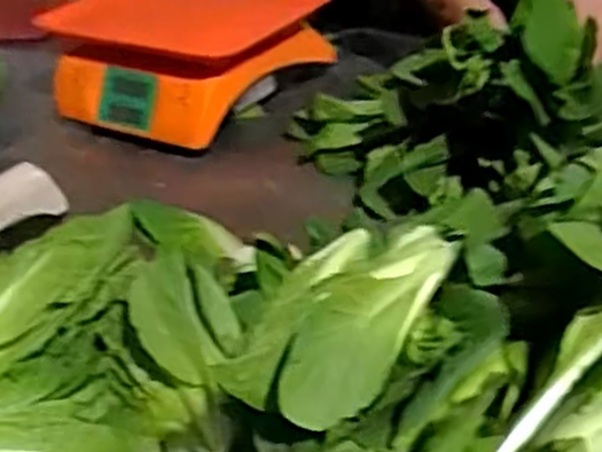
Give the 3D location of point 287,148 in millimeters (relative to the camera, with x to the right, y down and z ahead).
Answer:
(-17, -95, 1059)

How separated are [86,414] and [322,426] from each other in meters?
0.236

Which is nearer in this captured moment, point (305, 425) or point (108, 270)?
point (305, 425)

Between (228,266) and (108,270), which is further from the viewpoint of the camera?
(228,266)

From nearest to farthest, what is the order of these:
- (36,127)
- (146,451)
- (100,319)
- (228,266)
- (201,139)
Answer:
(146,451) < (100,319) < (228,266) < (201,139) < (36,127)

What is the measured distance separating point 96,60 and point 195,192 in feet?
0.885

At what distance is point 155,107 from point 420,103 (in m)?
0.348

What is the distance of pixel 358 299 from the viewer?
433mm

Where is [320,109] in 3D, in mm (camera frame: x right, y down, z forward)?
(23, -137, 1015)

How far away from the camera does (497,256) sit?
0.440 meters

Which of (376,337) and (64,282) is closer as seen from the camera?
(376,337)

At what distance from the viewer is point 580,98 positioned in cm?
71.6

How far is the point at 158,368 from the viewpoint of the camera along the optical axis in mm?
565

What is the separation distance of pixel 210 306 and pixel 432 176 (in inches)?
14.00

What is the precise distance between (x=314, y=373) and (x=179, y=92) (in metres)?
0.688

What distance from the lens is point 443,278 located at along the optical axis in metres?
0.454

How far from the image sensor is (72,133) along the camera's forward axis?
114.1 cm

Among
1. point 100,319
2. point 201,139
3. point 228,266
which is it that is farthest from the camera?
point 201,139

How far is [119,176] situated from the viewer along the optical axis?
3.507ft

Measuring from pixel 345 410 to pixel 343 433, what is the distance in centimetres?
1.2

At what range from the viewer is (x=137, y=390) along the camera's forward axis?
573 millimetres

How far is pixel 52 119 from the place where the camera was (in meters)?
1.191

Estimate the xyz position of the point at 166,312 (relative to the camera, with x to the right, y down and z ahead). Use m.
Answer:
(-0.089, 0.057, 0.571)
